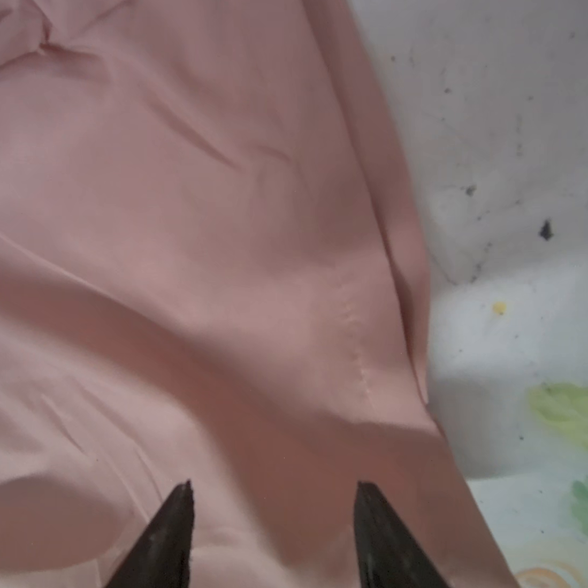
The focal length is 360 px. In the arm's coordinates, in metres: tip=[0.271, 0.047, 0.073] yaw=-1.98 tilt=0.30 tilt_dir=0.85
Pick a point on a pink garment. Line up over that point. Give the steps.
Pink garment: pixel (100, 260)
Where the gripper would land: (310, 378)
Gap right in the picture ≈ -0.084 m
Gap up in the picture ≈ 0.041 m
Picture right, in the arm's axes = (cos(yaw), sin(yaw)) = (cos(-1.98), sin(-1.98)) = (-0.398, -0.917)
Picture up, in the arm's axes = (-sin(yaw), cos(yaw)) = (0.917, -0.398)
Move = gap right · picture right + gap up · picture up = -0.084 · (-0.398, -0.917) + 0.041 · (0.917, -0.398) = (0.071, 0.061) m
Target = tip + move = (0.271, 0.047) + (0.071, 0.061) = (0.342, 0.108) m
Length of the move = √(0.071² + 0.061²) = 0.094 m
Lined up already (within 0.02 m)? 0.094 ≥ 0.02, so no
